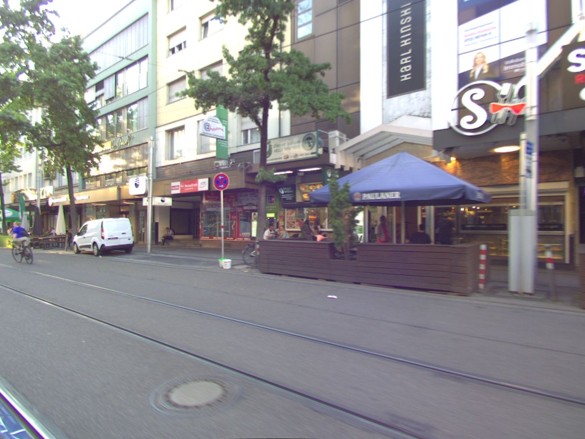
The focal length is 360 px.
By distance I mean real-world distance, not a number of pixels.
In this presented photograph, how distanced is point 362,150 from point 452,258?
23.0ft

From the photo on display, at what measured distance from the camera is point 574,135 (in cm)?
933

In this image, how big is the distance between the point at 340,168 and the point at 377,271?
17.4ft

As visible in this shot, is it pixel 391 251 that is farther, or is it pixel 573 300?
pixel 391 251

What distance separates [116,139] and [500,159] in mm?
25244

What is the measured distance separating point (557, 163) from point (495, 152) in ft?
5.58

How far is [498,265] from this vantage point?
7652 mm

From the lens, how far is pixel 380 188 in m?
8.99

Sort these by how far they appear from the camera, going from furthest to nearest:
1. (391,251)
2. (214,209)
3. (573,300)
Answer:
(214,209) → (391,251) → (573,300)

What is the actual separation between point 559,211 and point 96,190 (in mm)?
29579

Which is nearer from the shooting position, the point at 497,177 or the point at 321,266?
the point at 321,266

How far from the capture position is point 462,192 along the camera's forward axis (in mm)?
7862

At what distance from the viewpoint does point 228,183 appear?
12.6 meters

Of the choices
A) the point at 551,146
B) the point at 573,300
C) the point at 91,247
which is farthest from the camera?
the point at 91,247

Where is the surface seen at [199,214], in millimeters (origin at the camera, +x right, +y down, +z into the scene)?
(-5435, -280, 21069)

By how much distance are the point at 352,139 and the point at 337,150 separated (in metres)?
0.67

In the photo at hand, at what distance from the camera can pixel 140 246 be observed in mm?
24520

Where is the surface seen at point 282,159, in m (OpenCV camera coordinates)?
(-0.39, -2.25, 14.04)

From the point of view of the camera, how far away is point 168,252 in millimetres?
19015

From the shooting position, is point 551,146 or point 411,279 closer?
point 411,279

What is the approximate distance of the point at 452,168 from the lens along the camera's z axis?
41.1 feet

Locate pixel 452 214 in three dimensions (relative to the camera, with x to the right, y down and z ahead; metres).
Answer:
(6.25, -0.20, 14.59)

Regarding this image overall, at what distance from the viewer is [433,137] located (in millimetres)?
11073
